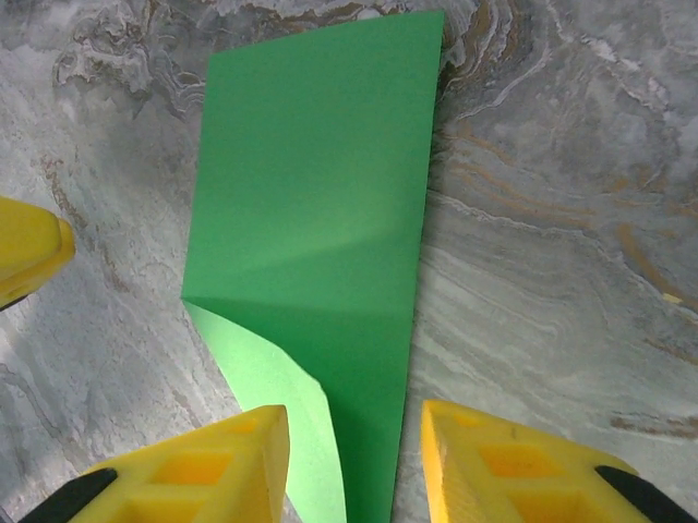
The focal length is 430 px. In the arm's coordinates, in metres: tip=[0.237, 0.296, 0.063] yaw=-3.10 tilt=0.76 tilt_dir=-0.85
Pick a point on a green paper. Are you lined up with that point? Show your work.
Green paper: pixel (309, 211)
Where the gripper would land if lowered vertically: (431, 389)
Gap right in the image ≈ -0.039 m
Gap up in the image ≈ 0.060 m
Image right, in the arm's axes = (cos(yaw), sin(yaw)) = (cos(-3.10), sin(-3.10)) = (-0.999, -0.042)
Image up, in the arm's axes = (-sin(yaw), cos(yaw)) = (0.042, -0.999)
Move = gap right × image right + gap up × image up = -0.039 × (-0.999, -0.042) + 0.060 × (0.042, -0.999) = (0.041, -0.058) m
Target = tip + move = (0.237, 0.296) + (0.041, -0.058) = (0.278, 0.238) m
Distance to move = √(0.041² + (-0.058)²) = 0.071 m
Lined up (within 0.02 m)? 0.071 ≥ 0.02, so no
